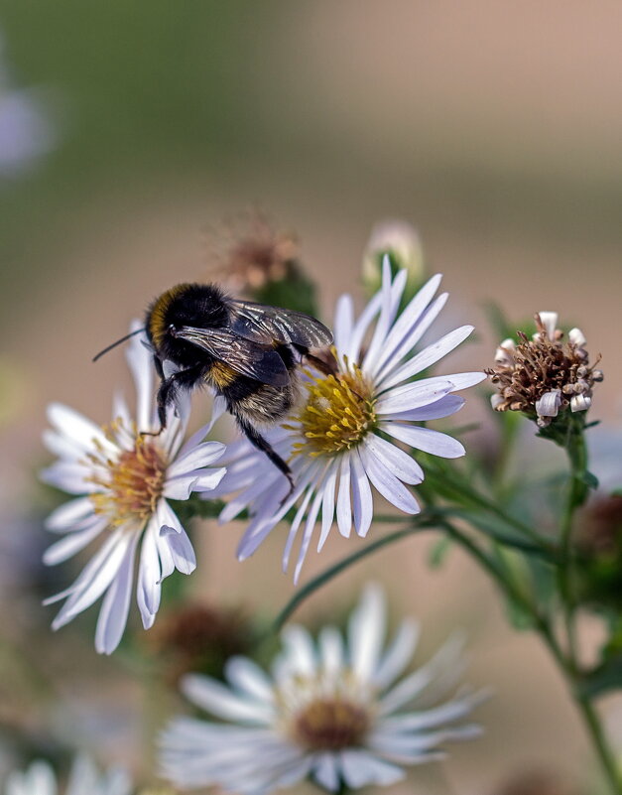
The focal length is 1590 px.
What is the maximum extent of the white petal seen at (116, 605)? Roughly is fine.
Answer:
1cm
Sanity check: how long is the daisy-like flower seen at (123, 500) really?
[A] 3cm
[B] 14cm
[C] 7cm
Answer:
[A]
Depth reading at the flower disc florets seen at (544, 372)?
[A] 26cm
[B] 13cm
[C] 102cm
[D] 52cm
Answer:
[B]
